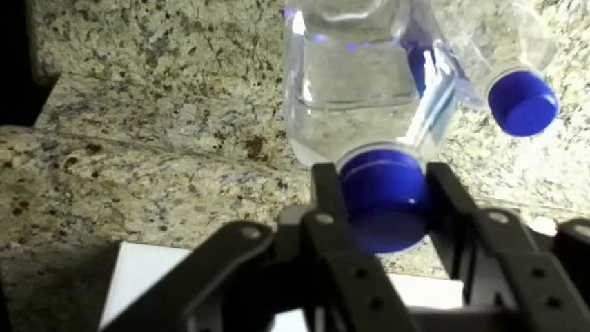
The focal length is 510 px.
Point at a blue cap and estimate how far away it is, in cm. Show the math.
Position in the image: (524, 104)
Endpoints: (505, 76), (540, 131)
Size in the image = √((540 - 505)² + (131 - 76)²) = 65 px
Physical size ≈ 3.3 cm
Depth = focal length · physical size / size in the image = 510 · 3.3 / 65 = 25.9 cm
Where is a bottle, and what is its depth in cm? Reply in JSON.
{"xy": [497, 32], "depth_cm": 28.2}
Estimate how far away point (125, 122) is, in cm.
40.7
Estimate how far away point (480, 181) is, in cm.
46.2
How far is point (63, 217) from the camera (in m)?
0.386
